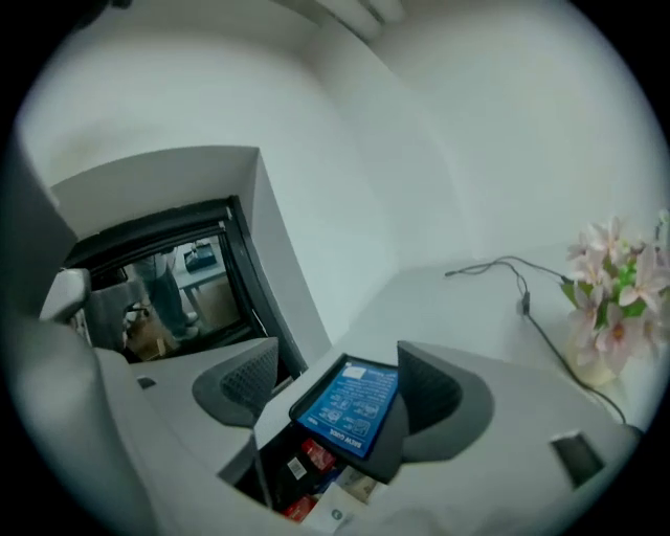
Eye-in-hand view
What distance separates the spot at pixel <238, 132> from the blue lid near <351, 406>?
0.642 metres
What distance separates the spot at pixel <393, 328> from the spot at pixel <410, 330>?
0.051 metres
What distance separates the spot at pixel <271, 254> from the spot at pixel <242, 134>?
0.383 metres
What distance separates the spot at pixel <397, 253> from the spot at pixel <304, 365>?
0.734 metres
Work out how far the blue lid near <351, 406> is from the camera's viewpoint.
0.152 metres
Note to self: check how much farther the spot at pixel <397, 253> is from the camera than the spot at pixel <271, 254>.
0.318 metres
